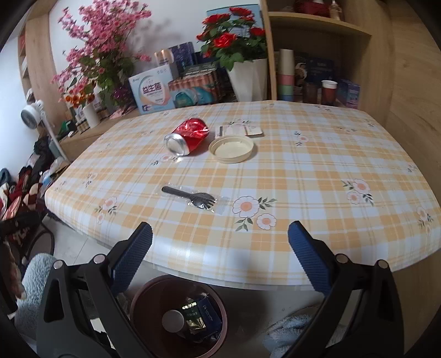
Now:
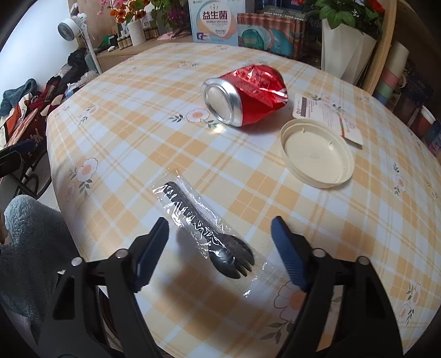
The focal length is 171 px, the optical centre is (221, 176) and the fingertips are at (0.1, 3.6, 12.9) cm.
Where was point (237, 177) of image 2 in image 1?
[194, 174]
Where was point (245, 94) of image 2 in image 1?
[187, 137]
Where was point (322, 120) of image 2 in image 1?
[232, 133]
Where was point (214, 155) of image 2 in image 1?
[181, 170]
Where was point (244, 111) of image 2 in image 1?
[188, 145]
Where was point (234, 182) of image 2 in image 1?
[194, 176]
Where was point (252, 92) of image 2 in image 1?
[190, 135]
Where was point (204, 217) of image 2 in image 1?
[185, 192]
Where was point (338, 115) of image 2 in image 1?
[243, 126]
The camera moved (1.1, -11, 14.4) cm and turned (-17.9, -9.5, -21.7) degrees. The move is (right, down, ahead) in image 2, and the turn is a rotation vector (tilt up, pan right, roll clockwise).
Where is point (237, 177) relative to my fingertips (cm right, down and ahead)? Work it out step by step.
In image 1: (194, 174)
Lens distortion: small
With the camera's turn undone = (194, 174) rotated by (17.9, 9.5, 21.7) degrees = (235, 115)
Disparity in y = 115 - 177 = -62 px
Pixels from centre = 115 - 176 = -61 px
Depth = (focal length · move down - pixels from centre · move ahead) / disparity = (171 · (-11) - (-61) · 14.4) / (-62) = (-1881 - (-878.4)) / (-62) = -1002.6 / (-62) = 16.2 cm
Right of the camera = (x - centre x) · depth / focal length = (237 - 221) · 16.2 / 171 = 1.5 cm
Down from the camera = (y - centre y) · depth / focal length = (177 - 176) · 16.2 / 171 = 0.1 cm
Offset = (right, down, depth) - fingertips = (1.5, 0.1, 16.2) - (0.1, 3.6, 12.9) = (1.4, -3.5, 3.3) cm
Is that point where the fingertips would close? no
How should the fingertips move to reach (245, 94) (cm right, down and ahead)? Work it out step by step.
In image 1: (187, 137)
Lens distortion: too large to triangulate
Depth ≈ 15.4 cm
Right of the camera ≈ 2.4 cm
Down from the camera ≈ -8.1 cm
Offset = (right, down, depth) - fingertips = (2.4, -8.1, 15.4) - (0.1, 3.6, 12.9) = (2.3, -11.7, 2.5) cm
Is that point where the fingertips would close? no
